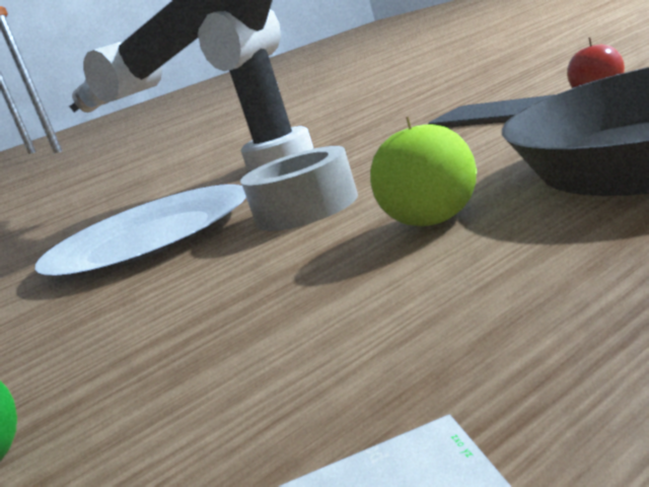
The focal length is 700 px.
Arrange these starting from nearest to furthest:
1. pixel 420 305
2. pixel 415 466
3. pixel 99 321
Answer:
pixel 415 466 → pixel 420 305 → pixel 99 321

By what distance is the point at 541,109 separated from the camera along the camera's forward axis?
0.639 metres

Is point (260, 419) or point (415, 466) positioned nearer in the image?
point (415, 466)

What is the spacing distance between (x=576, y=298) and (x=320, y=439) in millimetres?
160

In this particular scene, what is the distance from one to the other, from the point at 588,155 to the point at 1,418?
399 millimetres

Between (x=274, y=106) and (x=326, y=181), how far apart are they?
0.327 meters

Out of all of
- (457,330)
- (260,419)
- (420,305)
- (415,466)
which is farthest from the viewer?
(420,305)

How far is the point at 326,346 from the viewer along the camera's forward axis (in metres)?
0.414

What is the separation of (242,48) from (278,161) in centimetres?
24.0

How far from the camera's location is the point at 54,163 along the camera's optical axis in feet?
6.344

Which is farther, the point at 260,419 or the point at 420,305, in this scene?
the point at 420,305

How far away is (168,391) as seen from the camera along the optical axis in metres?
0.421

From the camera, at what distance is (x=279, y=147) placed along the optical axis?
0.941 m

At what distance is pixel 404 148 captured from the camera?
0.521 m

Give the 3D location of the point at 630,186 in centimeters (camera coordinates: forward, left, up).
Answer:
(48.4, -21.1, 4.0)

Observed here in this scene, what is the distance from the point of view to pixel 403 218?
539 mm

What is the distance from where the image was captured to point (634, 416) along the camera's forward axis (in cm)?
27.8

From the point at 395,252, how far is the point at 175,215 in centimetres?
40.0

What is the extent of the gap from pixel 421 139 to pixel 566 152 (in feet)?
0.338

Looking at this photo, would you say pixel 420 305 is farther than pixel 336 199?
No

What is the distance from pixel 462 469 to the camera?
26.2 centimetres

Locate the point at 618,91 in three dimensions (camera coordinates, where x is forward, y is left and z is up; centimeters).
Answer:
(64.9, -27.2, 14.0)

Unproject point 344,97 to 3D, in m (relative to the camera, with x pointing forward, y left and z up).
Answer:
(1.420, -0.040, 0.295)
